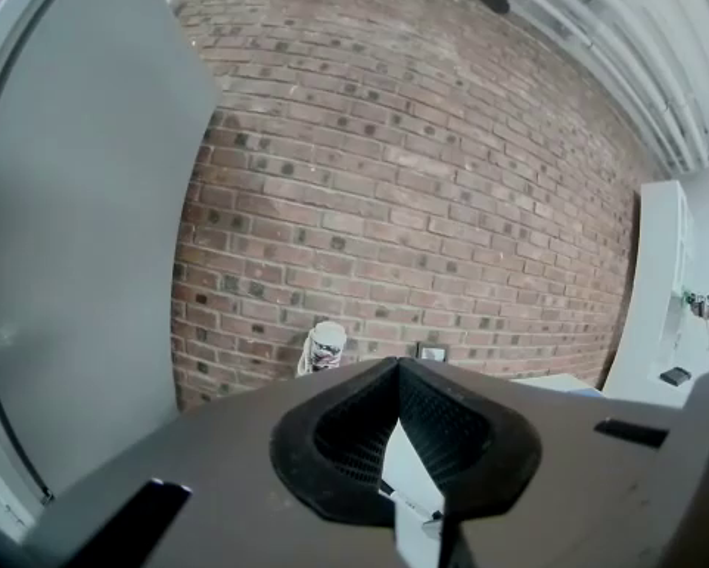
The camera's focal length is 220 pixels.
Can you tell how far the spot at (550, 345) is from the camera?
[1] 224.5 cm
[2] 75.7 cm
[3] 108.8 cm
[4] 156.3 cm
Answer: [2]
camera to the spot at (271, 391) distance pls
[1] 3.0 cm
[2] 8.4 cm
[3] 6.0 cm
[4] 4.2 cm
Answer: [2]
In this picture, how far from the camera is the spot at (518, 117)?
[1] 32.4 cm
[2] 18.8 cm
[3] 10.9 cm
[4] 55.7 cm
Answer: [4]
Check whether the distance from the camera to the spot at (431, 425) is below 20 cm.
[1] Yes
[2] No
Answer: [1]
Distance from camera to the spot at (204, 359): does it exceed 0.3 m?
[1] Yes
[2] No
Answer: [1]
